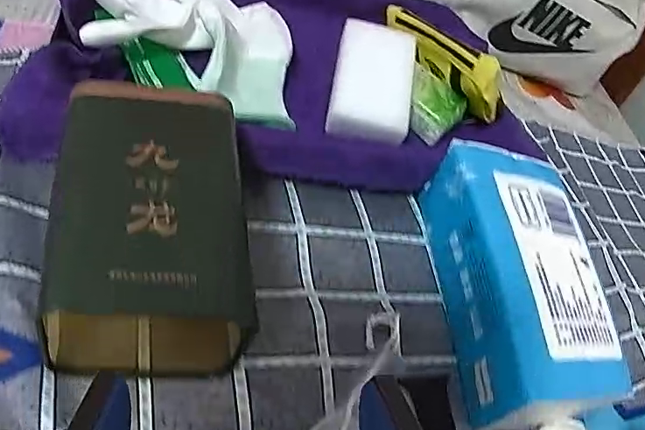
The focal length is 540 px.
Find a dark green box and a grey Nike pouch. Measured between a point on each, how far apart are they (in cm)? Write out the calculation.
Dark green box: pixel (149, 238), depth ≈ 19.5 cm
Grey Nike pouch: pixel (526, 1), depth ≈ 42.4 cm
Difference across the image ≈ 38.4 cm
Depth difference = 42.4 − 19.5 = 22.9 cm
Total distance = √(difference across the image² + depth difference²) = √(38.4² + 22.9²) = 44.7 cm
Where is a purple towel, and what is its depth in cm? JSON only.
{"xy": [325, 10], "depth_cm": 42.8}
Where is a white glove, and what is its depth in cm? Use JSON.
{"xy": [158, 10], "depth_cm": 32.6}
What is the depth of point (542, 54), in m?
0.468
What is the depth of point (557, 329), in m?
0.231
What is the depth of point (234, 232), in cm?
20.8
